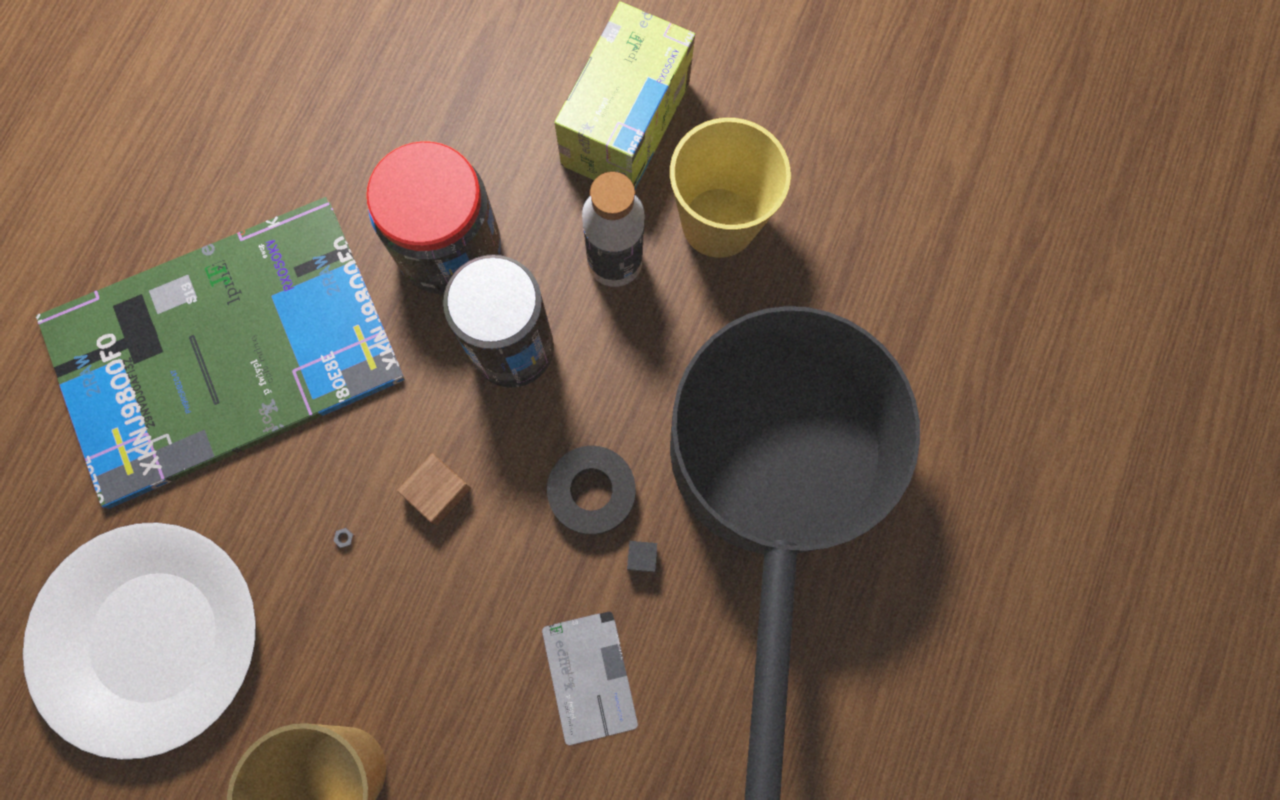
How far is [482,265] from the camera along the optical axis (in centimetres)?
64.5

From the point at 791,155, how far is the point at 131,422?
0.566 meters

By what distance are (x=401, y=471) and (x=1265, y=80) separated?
79.8cm

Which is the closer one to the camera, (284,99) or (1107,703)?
(1107,703)

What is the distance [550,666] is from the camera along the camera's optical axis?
2.314 ft

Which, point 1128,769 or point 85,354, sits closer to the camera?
point 1128,769

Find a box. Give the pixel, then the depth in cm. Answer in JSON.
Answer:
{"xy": [625, 95], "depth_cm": 72.9}

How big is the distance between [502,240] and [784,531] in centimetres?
32.5

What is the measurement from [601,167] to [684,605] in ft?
1.145

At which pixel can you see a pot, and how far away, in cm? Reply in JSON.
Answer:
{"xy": [789, 467], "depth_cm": 73.7}

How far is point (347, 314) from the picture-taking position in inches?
29.59

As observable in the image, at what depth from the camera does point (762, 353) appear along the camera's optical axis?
75.7 cm

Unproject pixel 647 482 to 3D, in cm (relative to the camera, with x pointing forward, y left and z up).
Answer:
(73.7, -0.6, -6.4)

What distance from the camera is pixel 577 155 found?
2.495ft

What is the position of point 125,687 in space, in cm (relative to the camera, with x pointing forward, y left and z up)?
(69.5, 37.5, -21.0)

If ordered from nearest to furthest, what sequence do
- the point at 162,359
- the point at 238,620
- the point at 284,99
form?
the point at 238,620 < the point at 162,359 < the point at 284,99

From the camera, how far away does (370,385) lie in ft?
2.425

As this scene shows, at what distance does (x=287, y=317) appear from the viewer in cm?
75.0

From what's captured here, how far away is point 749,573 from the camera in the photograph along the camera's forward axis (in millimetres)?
723
